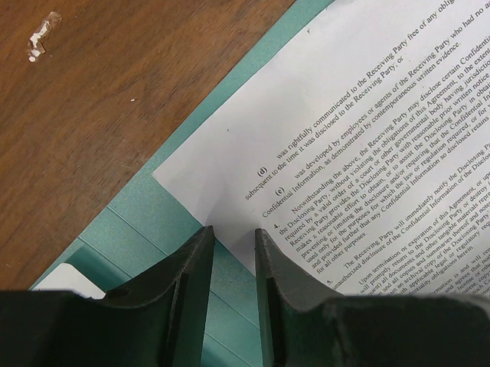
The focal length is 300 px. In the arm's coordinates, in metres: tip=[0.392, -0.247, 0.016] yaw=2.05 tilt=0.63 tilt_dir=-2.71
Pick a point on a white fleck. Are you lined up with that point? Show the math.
White fleck: pixel (42, 34)
Where the gripper would land if lowered vertically: (233, 233)
Gap right in the picture ≈ -0.081 m
Gap up in the picture ≈ 0.091 m
Picture right, in the arm's axes = (cos(yaw), sin(yaw)) = (cos(2.05), sin(2.05)) = (-0.461, 0.887)
Picture up, in the arm's axes = (-sin(yaw), cos(yaw)) = (-0.887, -0.461)
Move = gap right × picture right + gap up × picture up = -0.081 × (-0.461, 0.887) + 0.091 × (-0.887, -0.461) = (-0.043, -0.114) m
New position = tip + move = (0.392, -0.247) + (-0.043, -0.114) = (0.349, -0.361) m
Length of the move = √((-0.043)² + (-0.114)²) = 0.122 m
Lined up (within 0.02 m)? 0.122 ≥ 0.02, so no
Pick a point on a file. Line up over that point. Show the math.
File: pixel (344, 130)
Where the gripper would land if lowered vertically: (233, 233)
Gap right in the picture ≈ 0.053 m
Gap up in the picture ≈ 0.052 m
Picture right, in the arm's axes = (cos(yaw), sin(yaw)) = (cos(2.05), sin(2.05)) = (-0.461, 0.887)
Picture up, in the arm's axes = (-sin(yaw), cos(yaw)) = (-0.887, -0.461)
Move = gap right × picture right + gap up × picture up = 0.053 × (-0.461, 0.887) + 0.052 × (-0.887, -0.461) = (-0.071, 0.023) m
New position = tip + move = (0.392, -0.247) + (-0.071, 0.023) = (0.321, -0.224) m
Length of the move = √((-0.071)² + 0.023²) = 0.075 m
Lined up before moving (within 0.02 m)? 0.075 ≥ 0.02, so no
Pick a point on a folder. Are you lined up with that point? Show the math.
Folder: pixel (146, 206)
Where the gripper would land if lowered vertically: (233, 233)
Gap right in the picture ≈ -0.042 m
Gap up in the picture ≈ 0.014 m
Picture right, in the arm's axes = (cos(yaw), sin(yaw)) = (cos(2.05), sin(2.05)) = (-0.461, 0.887)
Picture up, in the arm's axes = (-sin(yaw), cos(yaw)) = (-0.887, -0.461)
Move = gap right × picture right + gap up × picture up = -0.042 × (-0.461, 0.887) + 0.014 × (-0.887, -0.461) = (0.007, -0.044) m
New position = tip + move = (0.392, -0.247) + (0.007, -0.044) = (0.399, -0.291) m
Length of the move = √(0.007² + (-0.044)²) = 0.045 m
Lined up (within 0.02 m)? 0.045 ≥ 0.02, so no
